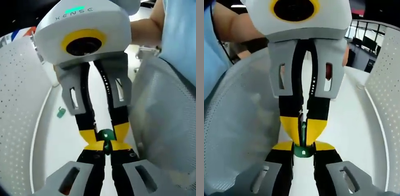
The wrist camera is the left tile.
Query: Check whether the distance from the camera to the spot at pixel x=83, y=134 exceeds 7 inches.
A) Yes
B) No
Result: B
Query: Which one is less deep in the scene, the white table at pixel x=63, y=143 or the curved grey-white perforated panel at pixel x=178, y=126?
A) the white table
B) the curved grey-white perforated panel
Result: B
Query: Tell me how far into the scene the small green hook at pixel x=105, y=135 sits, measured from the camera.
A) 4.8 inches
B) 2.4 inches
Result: A
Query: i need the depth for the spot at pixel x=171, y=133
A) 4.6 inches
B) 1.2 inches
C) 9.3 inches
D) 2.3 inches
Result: A
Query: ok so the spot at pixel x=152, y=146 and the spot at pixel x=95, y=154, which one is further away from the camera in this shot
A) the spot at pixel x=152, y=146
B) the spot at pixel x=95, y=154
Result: A
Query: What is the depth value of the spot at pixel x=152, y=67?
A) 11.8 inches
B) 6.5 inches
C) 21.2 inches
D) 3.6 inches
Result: B
